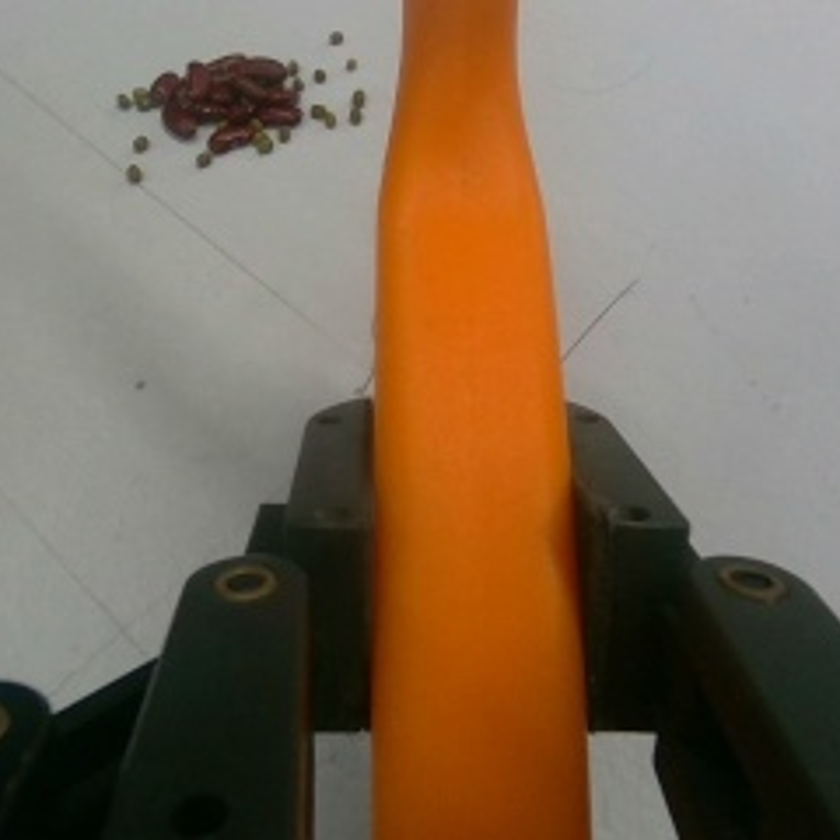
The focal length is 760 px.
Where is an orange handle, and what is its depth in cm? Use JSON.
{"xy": [481, 694], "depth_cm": 7.6}
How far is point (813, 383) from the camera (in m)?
0.217
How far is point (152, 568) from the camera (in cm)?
18.4
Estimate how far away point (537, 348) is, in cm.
9.4
